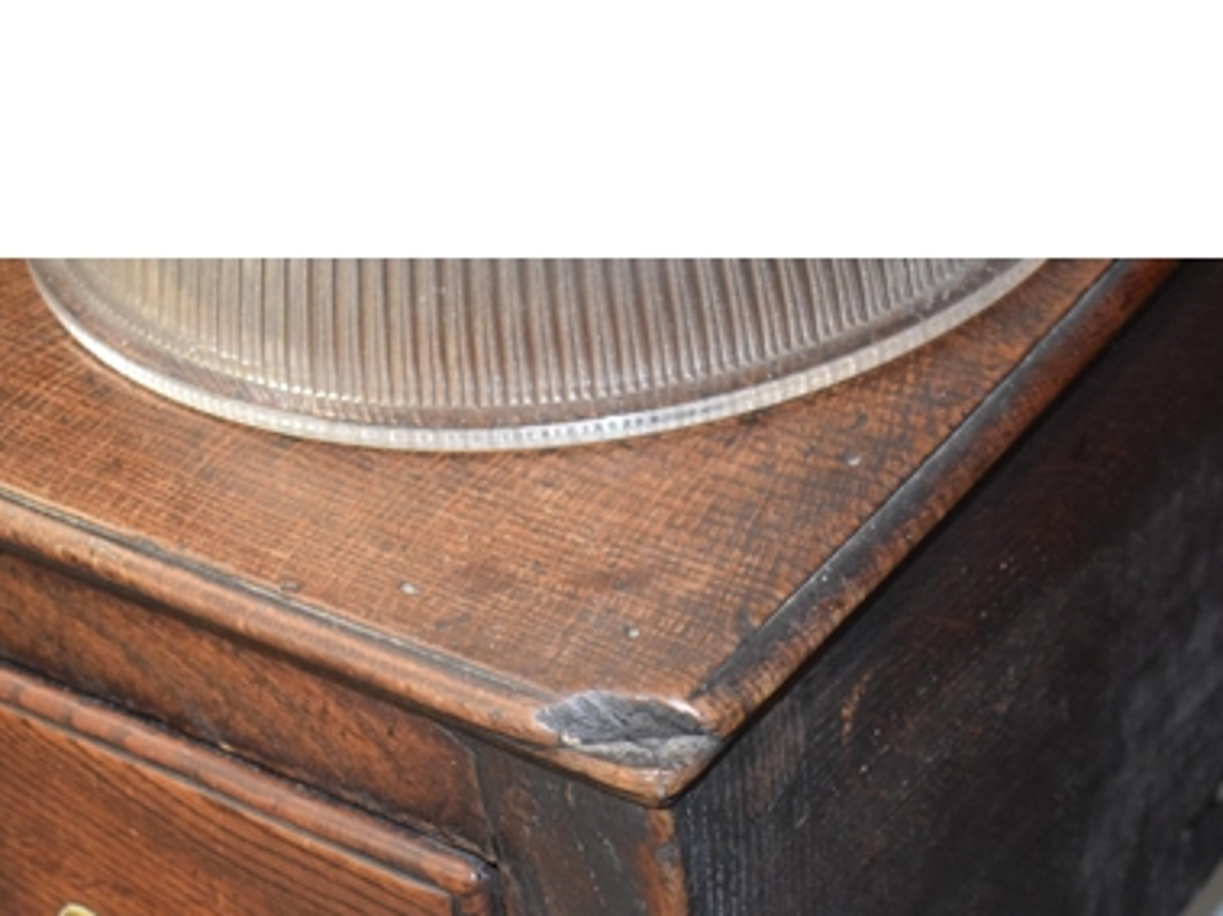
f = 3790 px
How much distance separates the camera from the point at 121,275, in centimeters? approx. 110.8 centimeters
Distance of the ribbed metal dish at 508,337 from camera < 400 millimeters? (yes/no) no
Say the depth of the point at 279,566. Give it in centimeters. approx. 104.6 centimeters
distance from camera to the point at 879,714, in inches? approx. 42.9 inches
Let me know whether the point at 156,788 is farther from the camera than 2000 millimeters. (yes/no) no
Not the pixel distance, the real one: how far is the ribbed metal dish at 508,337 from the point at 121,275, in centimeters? approx. 12.8 centimeters
